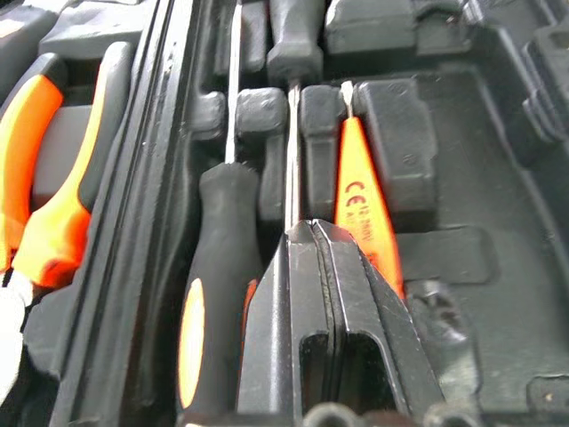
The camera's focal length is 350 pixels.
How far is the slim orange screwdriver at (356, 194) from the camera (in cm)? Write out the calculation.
Physical span ≈ 1.4 cm
Edges: (336, 200), (379, 188)
Apparent span = √((379 − 336)² + (200 − 188)²) = 45 px
Depth = focal length × physical span ÷ apparent span = 350 × 1.4 ÷ 45 = 10.9 cm
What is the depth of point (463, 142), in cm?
12.8
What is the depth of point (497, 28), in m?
0.128
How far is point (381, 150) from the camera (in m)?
0.111
